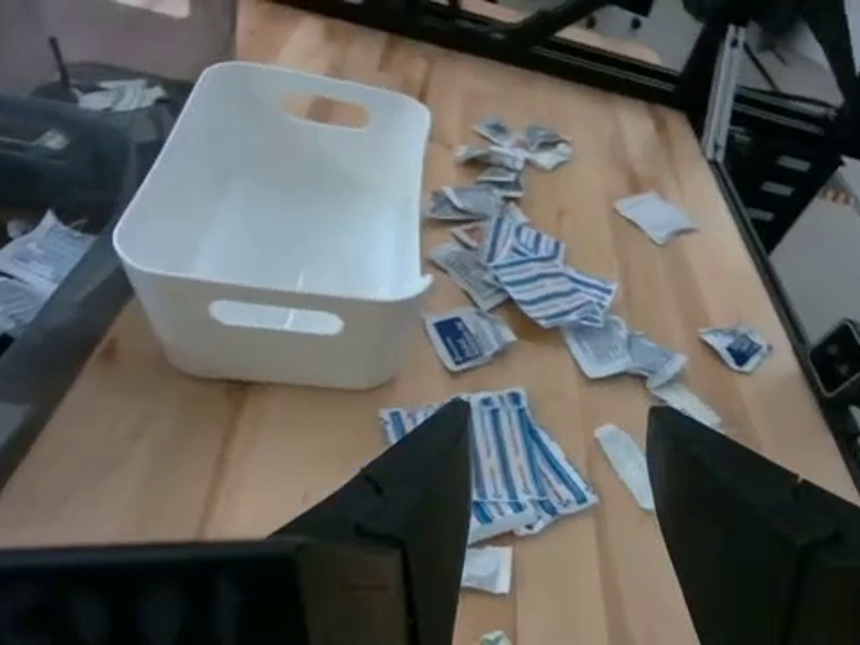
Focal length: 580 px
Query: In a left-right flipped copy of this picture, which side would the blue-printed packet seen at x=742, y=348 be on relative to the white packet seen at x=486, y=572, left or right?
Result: left
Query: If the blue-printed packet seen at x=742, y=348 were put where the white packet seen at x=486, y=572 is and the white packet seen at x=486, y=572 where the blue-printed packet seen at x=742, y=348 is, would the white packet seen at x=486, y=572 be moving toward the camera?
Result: no
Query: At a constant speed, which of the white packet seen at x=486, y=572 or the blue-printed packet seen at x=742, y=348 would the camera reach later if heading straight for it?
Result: the blue-printed packet
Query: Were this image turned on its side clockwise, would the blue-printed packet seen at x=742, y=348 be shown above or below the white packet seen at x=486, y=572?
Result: below
